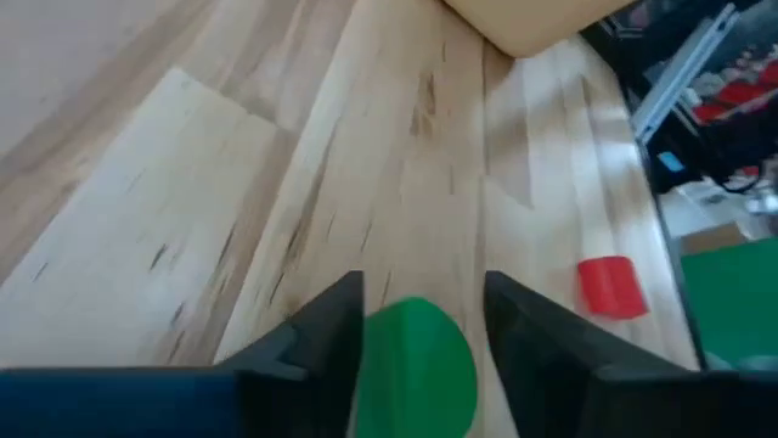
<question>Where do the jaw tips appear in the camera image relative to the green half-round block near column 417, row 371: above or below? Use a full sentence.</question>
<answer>In the camera image, the jaw tips are above the green half-round block near column 417, row 371.</answer>
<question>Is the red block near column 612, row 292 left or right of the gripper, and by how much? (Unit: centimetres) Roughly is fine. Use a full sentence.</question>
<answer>The horizontal offset in the image from the tool tip to the red block near column 612, row 292 is 11 cm right.</answer>
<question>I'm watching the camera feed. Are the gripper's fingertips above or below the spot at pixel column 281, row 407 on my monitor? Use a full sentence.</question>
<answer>The gripper's fingertips appear above the spot at pixel column 281, row 407 in the camera image.</answer>
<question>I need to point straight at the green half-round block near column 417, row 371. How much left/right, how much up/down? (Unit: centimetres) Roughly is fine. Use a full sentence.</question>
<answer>Lining the jaws up with the green half-round block near column 417, row 371 requires a translation of 0 cm left and 1 cm down.</answer>
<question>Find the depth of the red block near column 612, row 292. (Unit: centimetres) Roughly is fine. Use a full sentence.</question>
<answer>Looking through the camera, the red block near column 612, row 292 is about 21 cm away.</answer>
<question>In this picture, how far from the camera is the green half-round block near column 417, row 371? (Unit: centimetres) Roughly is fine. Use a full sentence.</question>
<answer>The scene depth at the green half-round block near column 417, row 371 is 9 cm.</answer>
